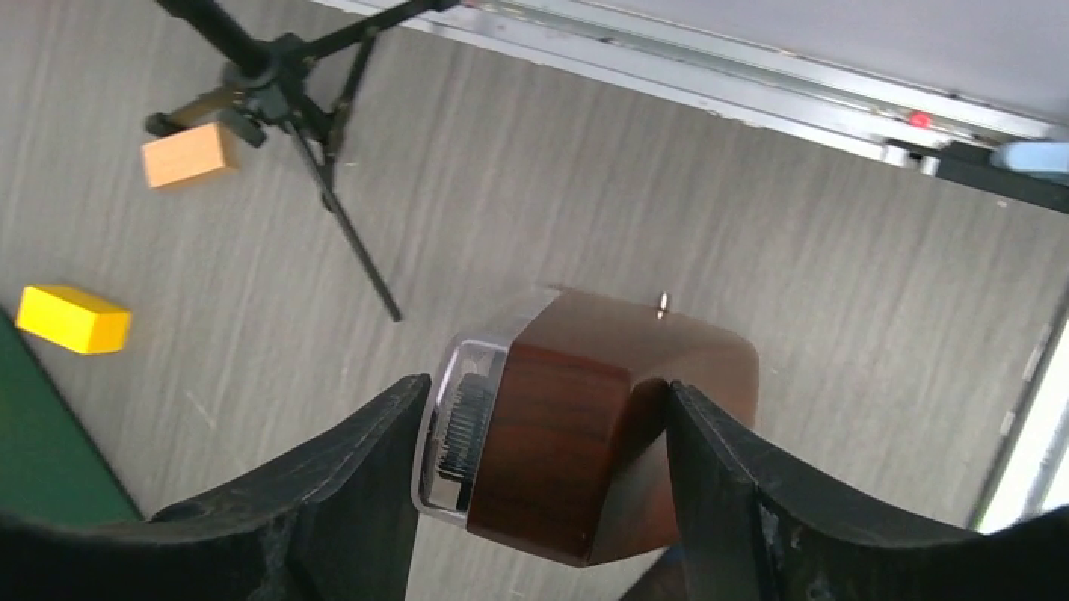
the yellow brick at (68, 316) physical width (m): 0.032
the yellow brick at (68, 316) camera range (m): 0.364
